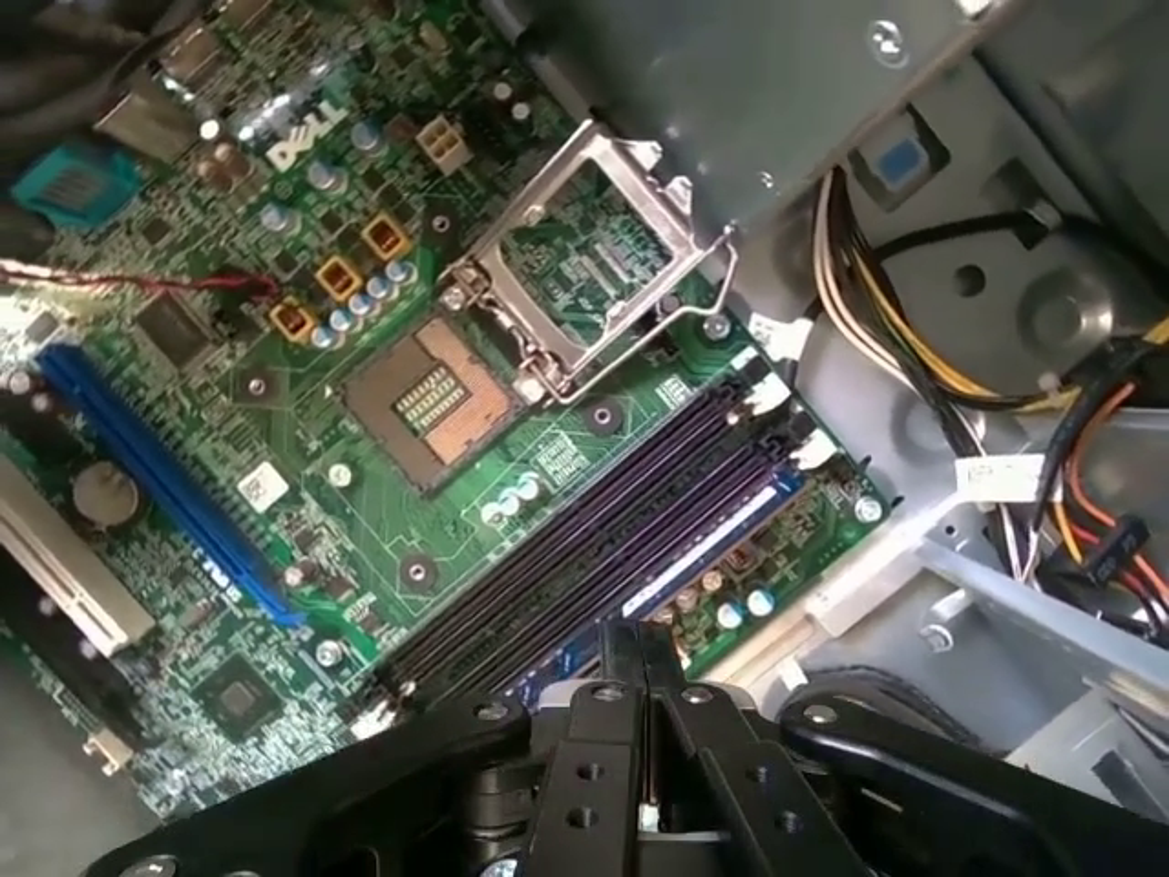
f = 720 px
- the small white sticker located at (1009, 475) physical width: 1.2 centimeters
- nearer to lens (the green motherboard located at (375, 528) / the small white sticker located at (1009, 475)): The small white sticker
